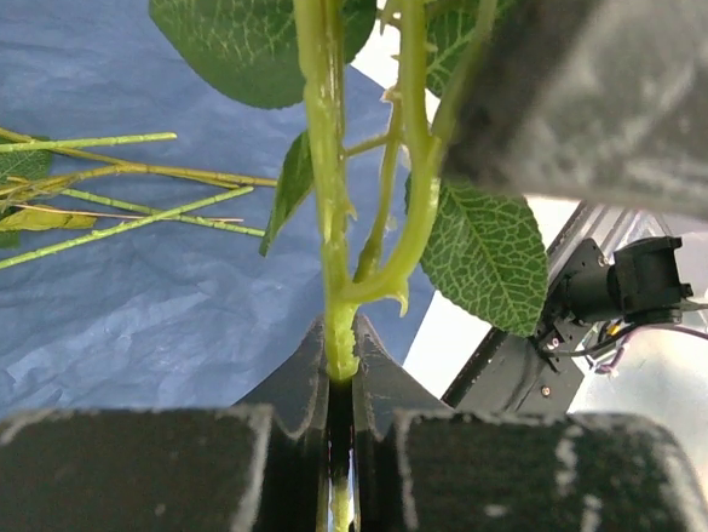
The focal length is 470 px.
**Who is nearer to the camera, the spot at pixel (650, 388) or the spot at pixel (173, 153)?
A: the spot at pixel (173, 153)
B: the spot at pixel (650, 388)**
A

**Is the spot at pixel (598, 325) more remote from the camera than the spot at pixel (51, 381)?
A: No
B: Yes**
B

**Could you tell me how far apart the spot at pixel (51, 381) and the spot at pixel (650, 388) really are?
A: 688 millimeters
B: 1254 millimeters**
A

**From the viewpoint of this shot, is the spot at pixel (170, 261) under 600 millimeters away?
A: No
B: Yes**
B

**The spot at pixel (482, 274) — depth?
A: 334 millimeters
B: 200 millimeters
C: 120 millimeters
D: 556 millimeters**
C

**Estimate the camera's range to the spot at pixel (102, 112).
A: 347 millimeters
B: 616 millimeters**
A

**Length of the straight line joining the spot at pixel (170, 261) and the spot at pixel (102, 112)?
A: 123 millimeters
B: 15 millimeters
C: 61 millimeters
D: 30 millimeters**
A

